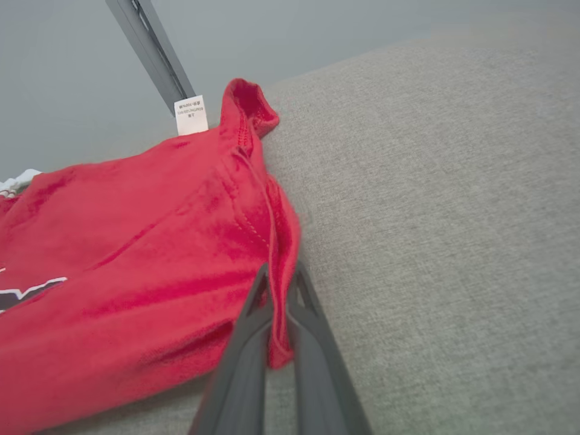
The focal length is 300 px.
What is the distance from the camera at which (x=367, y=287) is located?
12.5 cm

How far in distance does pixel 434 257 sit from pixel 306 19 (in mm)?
553

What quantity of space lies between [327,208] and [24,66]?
26.55 inches

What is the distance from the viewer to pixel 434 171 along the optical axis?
6.39 inches

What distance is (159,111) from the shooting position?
619 mm

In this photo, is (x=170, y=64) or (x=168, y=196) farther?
(x=170, y=64)

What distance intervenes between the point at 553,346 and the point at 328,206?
4.13 inches

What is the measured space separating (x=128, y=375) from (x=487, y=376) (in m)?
0.126

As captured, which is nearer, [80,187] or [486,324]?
[486,324]

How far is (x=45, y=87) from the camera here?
0.554 meters

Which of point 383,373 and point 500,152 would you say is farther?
point 500,152

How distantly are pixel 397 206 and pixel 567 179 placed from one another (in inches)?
3.03

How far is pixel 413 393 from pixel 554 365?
4.7 cm

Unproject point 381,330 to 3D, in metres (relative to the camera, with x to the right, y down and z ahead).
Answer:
(0.035, 0.043, 0.112)

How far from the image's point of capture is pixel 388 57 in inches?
11.24

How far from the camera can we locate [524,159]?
0.156 meters

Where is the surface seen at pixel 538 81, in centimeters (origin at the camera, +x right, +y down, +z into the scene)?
(15.9, -8.7, 20.0)

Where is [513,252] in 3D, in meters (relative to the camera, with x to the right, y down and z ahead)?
(0.091, 0.014, 0.123)

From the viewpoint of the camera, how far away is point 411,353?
105mm

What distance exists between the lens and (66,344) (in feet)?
0.373

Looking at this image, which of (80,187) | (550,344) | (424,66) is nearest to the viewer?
(550,344)

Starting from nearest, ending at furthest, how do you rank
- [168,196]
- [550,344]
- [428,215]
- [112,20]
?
1. [550,344]
2. [428,215]
3. [168,196]
4. [112,20]

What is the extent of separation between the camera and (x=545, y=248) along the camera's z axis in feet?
0.398
